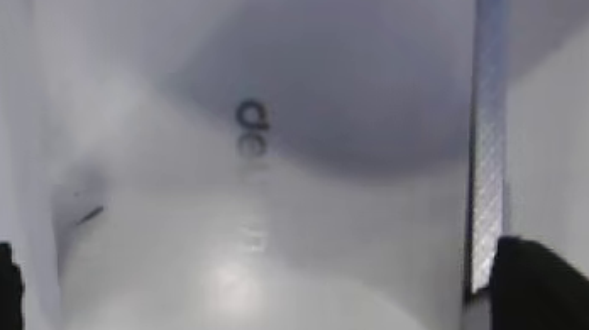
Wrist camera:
[request] What planar nudge makes the fingers point straight at the eraser near (x=256, y=117)?
[reply] 0.1 centimeters right; 2.6 centimeters up
[request] From this vantage point, how far off is the eraser near (x=256, y=117)?
[reply] 11.4 centimeters
